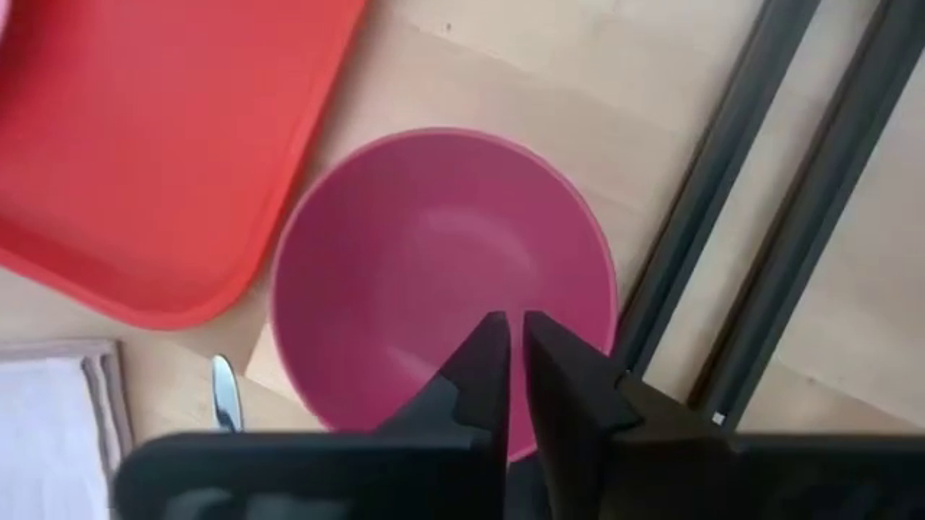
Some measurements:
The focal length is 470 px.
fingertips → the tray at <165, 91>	10.9 inches
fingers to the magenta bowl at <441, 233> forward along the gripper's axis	5.8 inches
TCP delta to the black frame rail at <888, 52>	Right by 7.9 inches, then up by 2.8 inches, then forward by 6.1 inches
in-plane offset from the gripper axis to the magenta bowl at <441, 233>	Left by 0.9 inches, then down by 0.8 inches
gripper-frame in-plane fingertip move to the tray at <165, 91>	Left by 7.4 inches, then up by 2.0 inches
